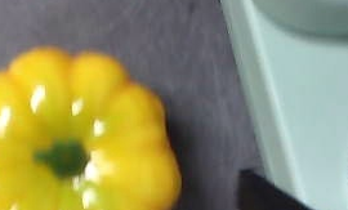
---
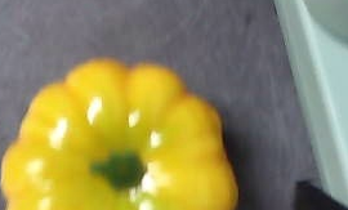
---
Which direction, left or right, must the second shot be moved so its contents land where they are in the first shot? left
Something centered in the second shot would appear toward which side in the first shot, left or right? left
